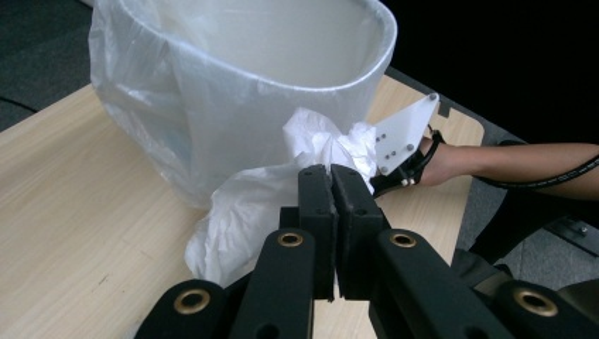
The spot at (72,325) closer than 14 centimeters to the lens? True or false?
False
Could you estimate how far the spot at (410,79) is from the camera, in cm? Answer in a sentence.
The spot at (410,79) has a depth from the camera of 154.2 centimeters.
Which is closer to where the photo was taken from, the spot at (20,141) or the spot at (26,54)? Answer in a sentence.
Of the spot at (20,141) and the spot at (26,54), nearest the camera position is the spot at (20,141).
How far is the spot at (383,31) away from the spot at (72,325), in cm? Answer in a sentence.
The segment joining the spot at (383,31) and the spot at (72,325) has a length of 40.3 centimeters.
Say the depth of the spot at (115,164). Report lengths in cm. Answer in a sentence.
Measured from the camera, the spot at (115,164) is 40.7 centimeters away.
camera to the spot at (383,31) longer than camera to the spot at (17,184)? True or false?
False
How distant is the spot at (20,141) from the spot at (410,79), in cm? Answer in a sentence.
Measured in 3D, the distance from the spot at (410,79) to the spot at (20,141) is 152.8 centimeters.
